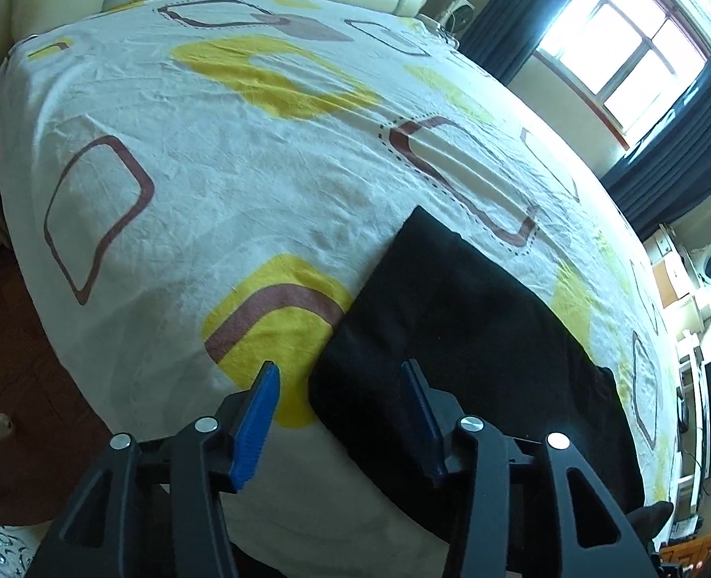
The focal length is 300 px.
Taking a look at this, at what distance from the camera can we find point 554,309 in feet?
0.899

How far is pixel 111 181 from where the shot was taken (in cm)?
14.0

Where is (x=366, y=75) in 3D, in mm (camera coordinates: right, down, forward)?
(20, -320, 374)

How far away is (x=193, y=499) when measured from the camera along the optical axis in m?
0.045

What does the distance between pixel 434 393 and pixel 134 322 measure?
14.8 centimetres

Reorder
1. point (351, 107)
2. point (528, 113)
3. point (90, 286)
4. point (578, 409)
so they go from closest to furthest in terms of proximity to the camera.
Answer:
point (90, 286) → point (578, 409) → point (351, 107) → point (528, 113)

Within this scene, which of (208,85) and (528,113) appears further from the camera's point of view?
(528,113)

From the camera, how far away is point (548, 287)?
0.287 m

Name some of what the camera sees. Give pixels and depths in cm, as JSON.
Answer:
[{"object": "pants", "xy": [465, 337], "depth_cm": 17.1}, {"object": "bedsheet", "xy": [224, 170], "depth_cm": 18.3}]

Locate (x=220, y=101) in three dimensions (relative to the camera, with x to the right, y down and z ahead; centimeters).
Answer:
(-11.9, -16.9, 21.5)

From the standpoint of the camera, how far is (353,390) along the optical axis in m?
0.131

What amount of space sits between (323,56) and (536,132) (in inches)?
29.69

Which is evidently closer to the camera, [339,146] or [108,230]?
[108,230]

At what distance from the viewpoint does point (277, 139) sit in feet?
0.721

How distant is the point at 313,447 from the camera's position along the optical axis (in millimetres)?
131

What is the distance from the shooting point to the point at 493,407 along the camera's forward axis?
0.508ft

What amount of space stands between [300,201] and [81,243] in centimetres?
15.2

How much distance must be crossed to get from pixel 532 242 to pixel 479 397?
0.810 feet
